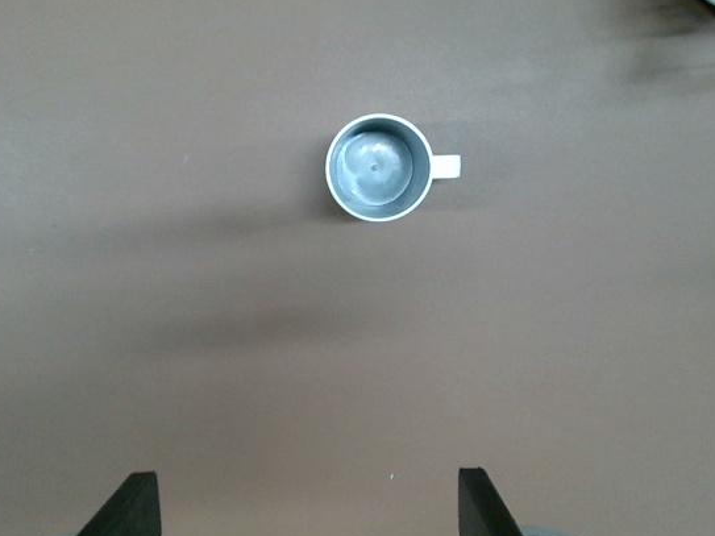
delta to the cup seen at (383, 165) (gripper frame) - 2.0 inches to the right, 5.5 inches up, 12.9 inches forward
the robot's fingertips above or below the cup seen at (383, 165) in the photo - below
